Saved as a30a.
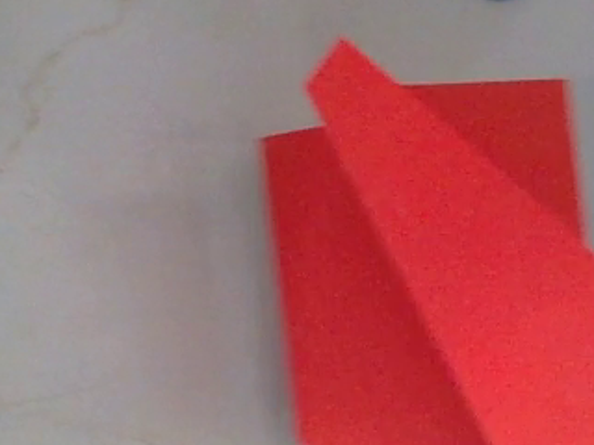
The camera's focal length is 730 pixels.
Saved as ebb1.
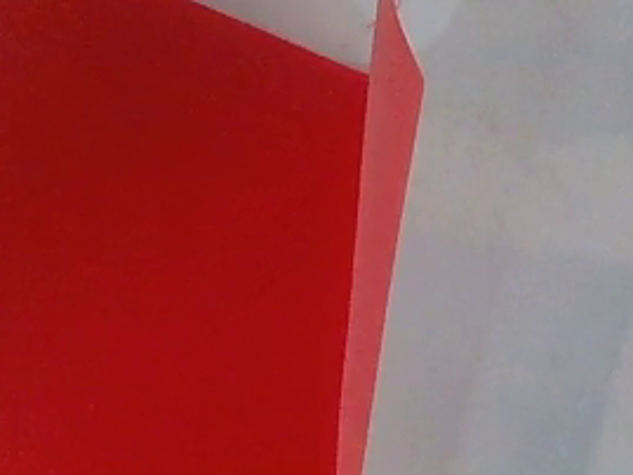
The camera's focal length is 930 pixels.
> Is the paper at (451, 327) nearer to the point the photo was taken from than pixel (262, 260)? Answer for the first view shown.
Yep
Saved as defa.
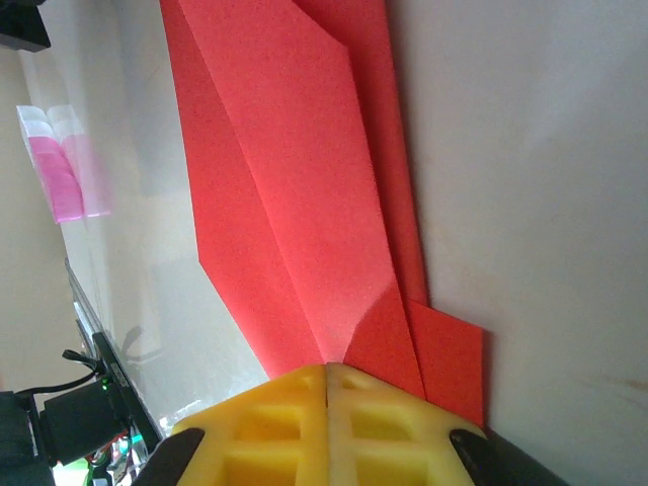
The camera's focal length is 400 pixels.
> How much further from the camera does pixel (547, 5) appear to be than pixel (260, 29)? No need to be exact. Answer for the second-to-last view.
4 inches
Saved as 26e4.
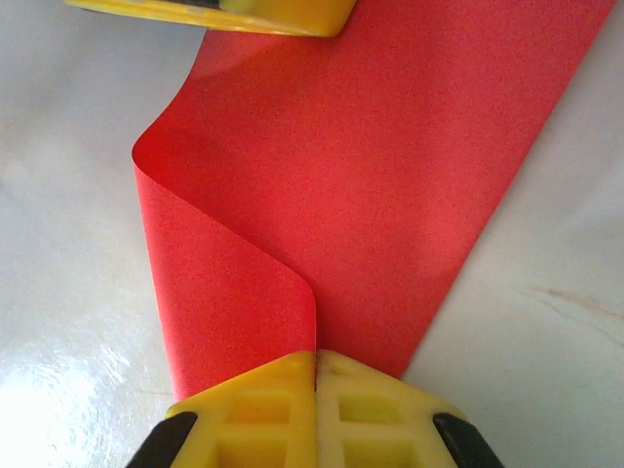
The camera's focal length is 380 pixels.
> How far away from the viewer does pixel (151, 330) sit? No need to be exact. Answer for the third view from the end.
5 inches
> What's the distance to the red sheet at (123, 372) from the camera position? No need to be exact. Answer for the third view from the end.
5 inches
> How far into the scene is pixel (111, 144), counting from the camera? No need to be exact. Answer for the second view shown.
5 inches
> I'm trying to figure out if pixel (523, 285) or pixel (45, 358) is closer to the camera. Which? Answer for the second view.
Pixel (45, 358)
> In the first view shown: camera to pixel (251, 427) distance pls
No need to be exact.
10 inches
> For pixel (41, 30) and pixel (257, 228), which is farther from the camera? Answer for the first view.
Pixel (257, 228)
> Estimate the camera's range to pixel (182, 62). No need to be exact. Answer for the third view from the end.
5 inches
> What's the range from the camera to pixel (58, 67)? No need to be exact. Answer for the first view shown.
9 inches
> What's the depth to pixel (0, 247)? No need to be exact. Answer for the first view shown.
8 inches
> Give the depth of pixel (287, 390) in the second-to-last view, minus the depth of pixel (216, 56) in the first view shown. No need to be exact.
-7 inches
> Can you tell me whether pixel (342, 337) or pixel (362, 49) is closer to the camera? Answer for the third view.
Pixel (362, 49)
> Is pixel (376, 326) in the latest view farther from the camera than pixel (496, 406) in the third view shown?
Yep
